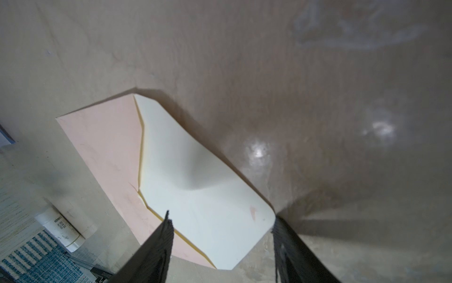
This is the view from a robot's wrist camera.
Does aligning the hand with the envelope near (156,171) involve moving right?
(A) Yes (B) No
(B)

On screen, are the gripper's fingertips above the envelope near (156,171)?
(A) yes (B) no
(B)

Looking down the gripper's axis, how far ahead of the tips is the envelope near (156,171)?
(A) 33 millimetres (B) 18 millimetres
(A)

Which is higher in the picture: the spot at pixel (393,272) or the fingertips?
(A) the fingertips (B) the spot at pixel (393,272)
(A)

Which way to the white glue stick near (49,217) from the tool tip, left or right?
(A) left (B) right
(A)

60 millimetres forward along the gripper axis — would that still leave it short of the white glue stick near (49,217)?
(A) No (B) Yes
(B)

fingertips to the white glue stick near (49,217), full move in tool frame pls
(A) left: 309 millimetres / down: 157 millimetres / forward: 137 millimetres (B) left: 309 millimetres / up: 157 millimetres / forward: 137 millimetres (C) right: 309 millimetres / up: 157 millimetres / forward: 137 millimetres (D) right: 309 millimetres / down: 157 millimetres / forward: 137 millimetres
(A)

